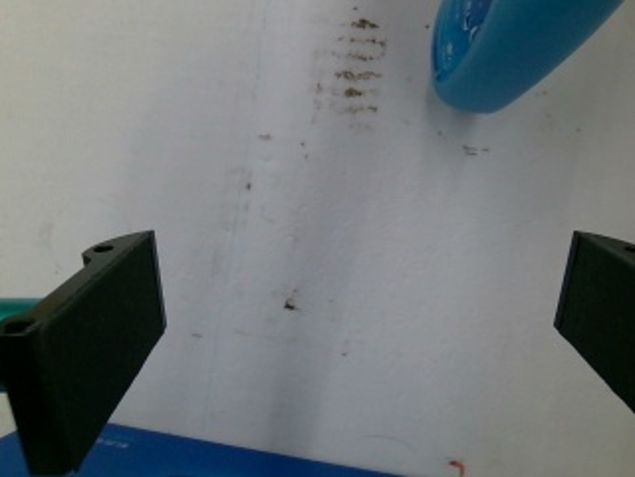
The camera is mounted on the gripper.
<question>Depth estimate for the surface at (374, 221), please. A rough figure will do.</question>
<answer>26 cm</answer>
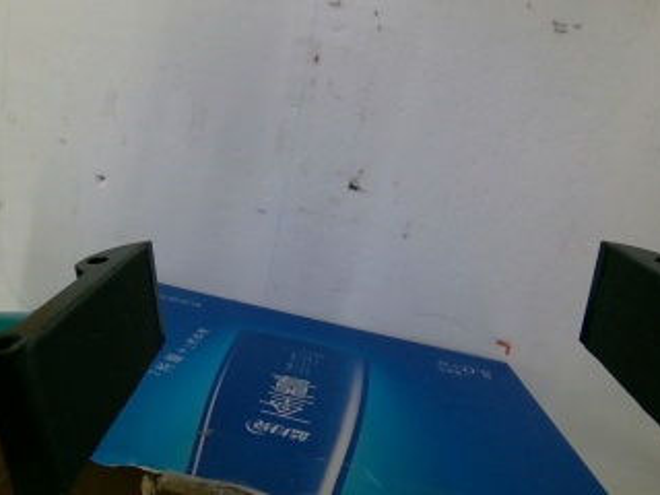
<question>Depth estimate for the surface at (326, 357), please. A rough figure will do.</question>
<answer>22 cm</answer>
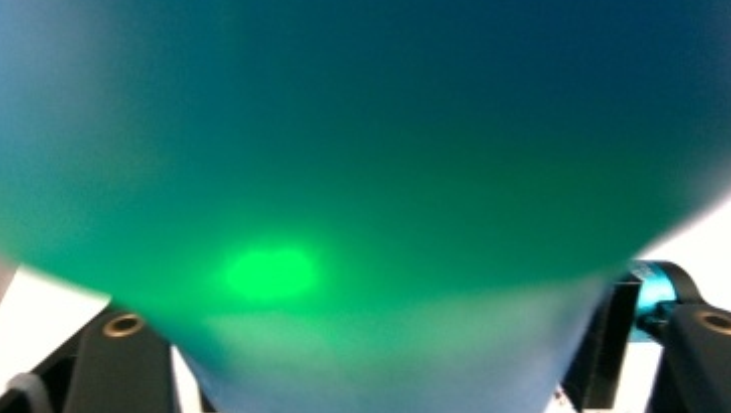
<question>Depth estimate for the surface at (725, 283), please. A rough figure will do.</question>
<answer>18 cm</answer>
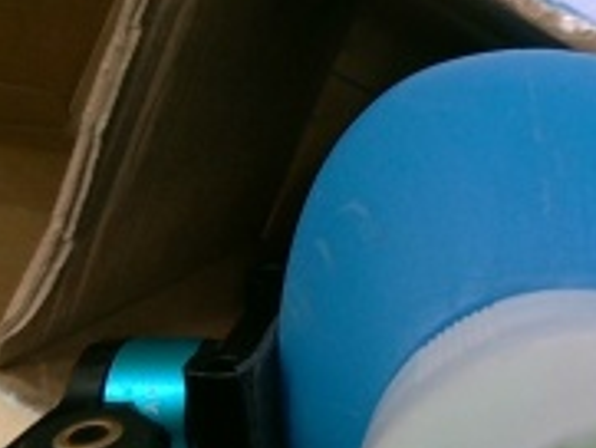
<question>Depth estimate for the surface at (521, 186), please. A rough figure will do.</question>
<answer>8 cm</answer>
